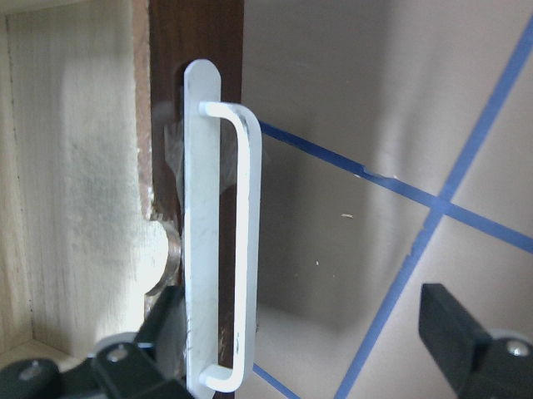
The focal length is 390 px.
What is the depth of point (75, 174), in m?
0.310
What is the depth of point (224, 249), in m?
0.230
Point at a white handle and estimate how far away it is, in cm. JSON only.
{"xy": [208, 377], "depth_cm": 22.3}
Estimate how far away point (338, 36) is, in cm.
30.6
